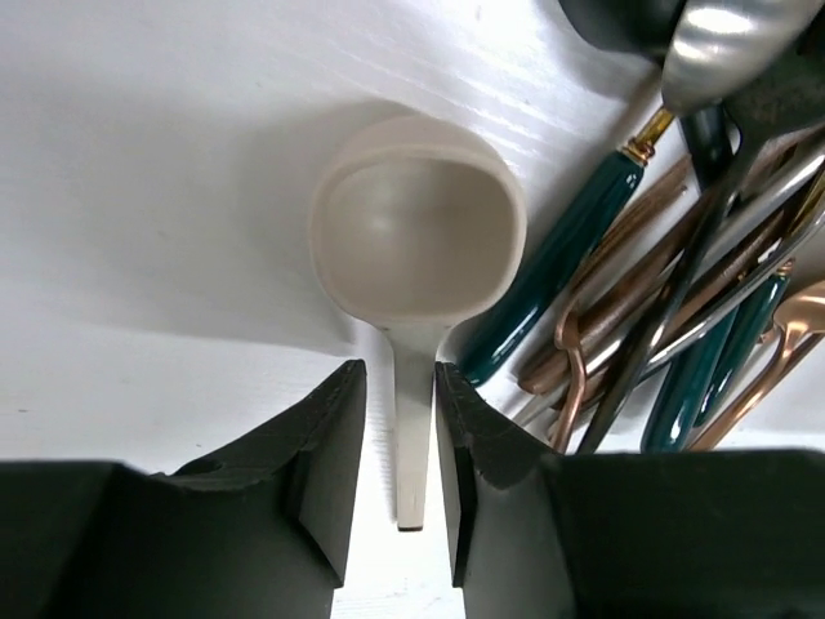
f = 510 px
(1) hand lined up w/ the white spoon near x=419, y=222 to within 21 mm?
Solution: No.
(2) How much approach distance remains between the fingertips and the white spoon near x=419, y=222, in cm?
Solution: Close to 1.3 cm.
